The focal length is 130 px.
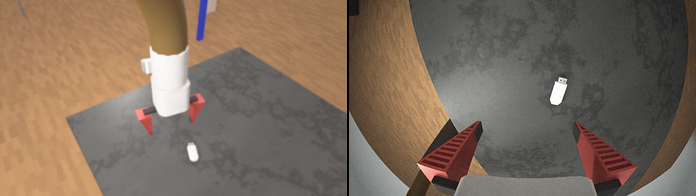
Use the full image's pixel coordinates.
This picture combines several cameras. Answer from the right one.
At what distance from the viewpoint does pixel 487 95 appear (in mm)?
225

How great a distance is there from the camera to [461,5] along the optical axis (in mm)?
157

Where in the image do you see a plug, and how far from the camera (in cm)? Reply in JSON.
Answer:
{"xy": [558, 91], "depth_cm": 20.8}

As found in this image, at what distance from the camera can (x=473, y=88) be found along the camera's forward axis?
0.718 ft

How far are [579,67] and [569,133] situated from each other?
139 mm

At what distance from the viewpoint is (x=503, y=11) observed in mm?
165

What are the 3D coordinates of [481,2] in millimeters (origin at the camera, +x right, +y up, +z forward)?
(-61, 143, 156)

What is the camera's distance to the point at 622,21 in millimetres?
159

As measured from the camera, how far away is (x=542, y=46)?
7.39 inches

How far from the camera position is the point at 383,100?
1.06 meters

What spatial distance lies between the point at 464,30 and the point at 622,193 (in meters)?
1.03

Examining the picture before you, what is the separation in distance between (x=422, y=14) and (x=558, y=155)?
0.41 m

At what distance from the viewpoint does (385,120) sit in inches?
47.94

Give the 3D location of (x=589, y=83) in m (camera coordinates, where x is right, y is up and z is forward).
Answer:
(0.116, 0.024, 0.212)

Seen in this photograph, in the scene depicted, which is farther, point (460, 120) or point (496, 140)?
point (496, 140)

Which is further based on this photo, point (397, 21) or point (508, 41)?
point (397, 21)

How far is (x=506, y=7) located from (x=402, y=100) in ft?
5.21

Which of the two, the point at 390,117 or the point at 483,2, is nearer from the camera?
the point at 483,2
